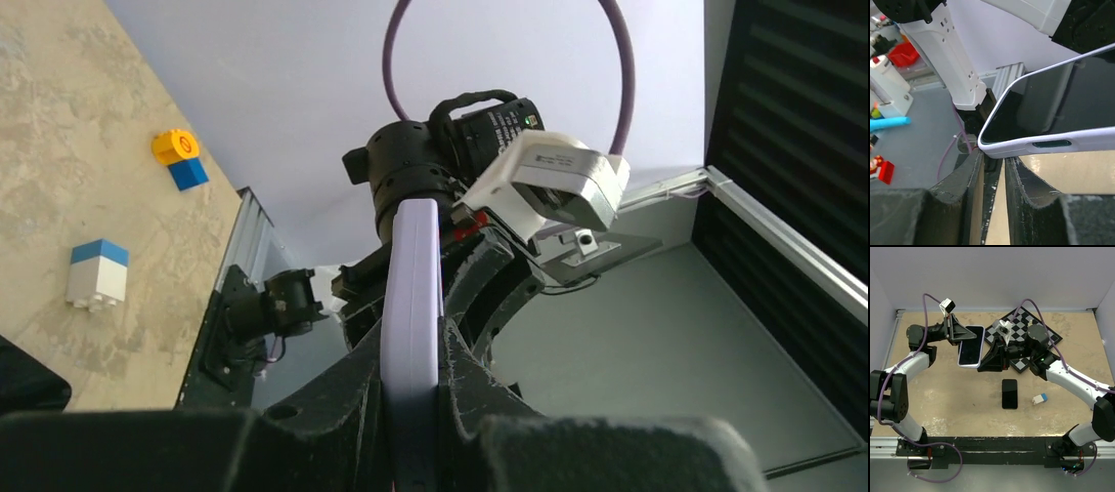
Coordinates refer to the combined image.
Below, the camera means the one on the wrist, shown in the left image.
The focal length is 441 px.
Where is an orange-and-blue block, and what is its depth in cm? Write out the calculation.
Position in the image: (179, 160)
Endpoints: (164, 164), (200, 152)
Apparent size = √((200 − 164)² + (164 − 152)²) = 38 px
Actual size ≈ 5.1 cm
Depth = focal length × actual size ÷ apparent size = 441 × 5.1 ÷ 38 = 59.2 cm
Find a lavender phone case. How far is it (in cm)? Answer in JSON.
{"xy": [412, 277], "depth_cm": 10.3}
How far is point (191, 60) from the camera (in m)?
0.680
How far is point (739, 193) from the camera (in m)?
0.889
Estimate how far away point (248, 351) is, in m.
0.642
